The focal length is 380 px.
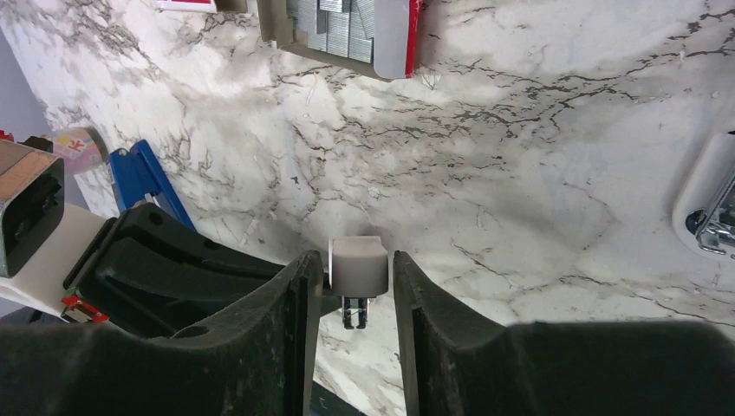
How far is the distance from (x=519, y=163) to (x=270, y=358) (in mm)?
116

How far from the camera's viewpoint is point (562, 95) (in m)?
0.128

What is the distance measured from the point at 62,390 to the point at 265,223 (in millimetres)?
256

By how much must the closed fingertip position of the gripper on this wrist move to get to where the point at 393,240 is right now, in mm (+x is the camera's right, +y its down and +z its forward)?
(18, -2, 59)

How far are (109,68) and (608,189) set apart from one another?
1.296ft

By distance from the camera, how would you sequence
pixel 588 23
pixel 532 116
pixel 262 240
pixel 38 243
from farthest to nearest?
pixel 262 240 > pixel 38 243 > pixel 532 116 > pixel 588 23

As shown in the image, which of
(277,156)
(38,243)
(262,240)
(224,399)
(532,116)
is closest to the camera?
(224,399)

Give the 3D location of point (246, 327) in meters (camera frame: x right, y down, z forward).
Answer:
(-0.024, 0.023, 0.074)

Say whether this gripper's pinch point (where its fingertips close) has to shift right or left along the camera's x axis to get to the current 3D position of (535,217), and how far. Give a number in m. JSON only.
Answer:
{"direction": "right", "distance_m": 0.073}

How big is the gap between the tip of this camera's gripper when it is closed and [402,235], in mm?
58

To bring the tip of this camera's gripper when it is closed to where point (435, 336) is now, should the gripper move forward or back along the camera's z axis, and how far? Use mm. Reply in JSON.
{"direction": "back", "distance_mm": 84}

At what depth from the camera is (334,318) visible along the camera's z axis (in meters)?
0.281

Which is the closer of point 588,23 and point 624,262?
point 588,23

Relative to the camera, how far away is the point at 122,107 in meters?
0.350

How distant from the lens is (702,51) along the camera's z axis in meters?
0.103

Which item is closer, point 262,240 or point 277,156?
point 277,156

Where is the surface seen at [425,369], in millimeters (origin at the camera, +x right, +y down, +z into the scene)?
(11, 31, 73)

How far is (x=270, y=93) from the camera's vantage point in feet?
0.713

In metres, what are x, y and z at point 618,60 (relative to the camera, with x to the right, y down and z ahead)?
(0.077, -0.046, 0.115)

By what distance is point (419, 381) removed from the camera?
8.1 centimetres

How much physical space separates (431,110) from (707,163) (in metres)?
0.093

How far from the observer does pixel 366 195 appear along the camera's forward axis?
0.206 meters

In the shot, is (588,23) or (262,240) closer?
(588,23)

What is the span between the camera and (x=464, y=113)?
152 millimetres

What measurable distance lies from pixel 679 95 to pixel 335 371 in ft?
0.963

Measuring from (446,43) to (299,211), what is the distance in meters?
0.145

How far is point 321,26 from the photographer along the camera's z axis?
0.164 metres
